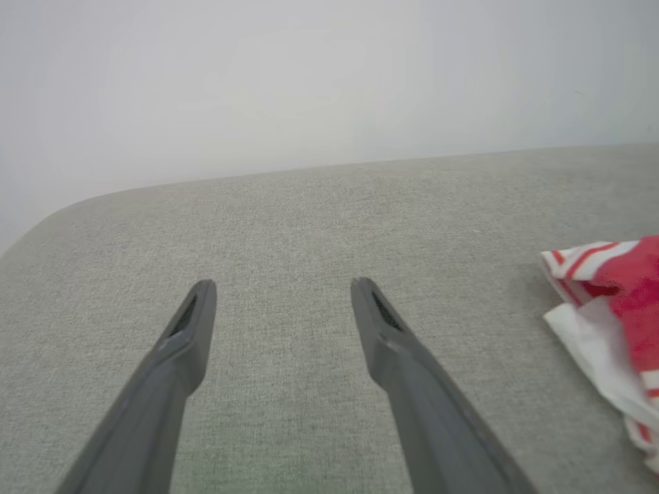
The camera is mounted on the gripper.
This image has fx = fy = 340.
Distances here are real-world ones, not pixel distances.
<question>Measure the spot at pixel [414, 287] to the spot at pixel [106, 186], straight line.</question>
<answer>54.1 cm</answer>
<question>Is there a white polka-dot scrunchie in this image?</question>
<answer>no</answer>
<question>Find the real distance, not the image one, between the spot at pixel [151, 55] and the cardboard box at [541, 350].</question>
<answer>no cardboard box visible</answer>
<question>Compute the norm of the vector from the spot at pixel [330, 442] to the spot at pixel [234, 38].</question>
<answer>47.9 cm</answer>
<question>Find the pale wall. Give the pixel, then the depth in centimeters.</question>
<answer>[191, 83], 46.0 cm</answer>
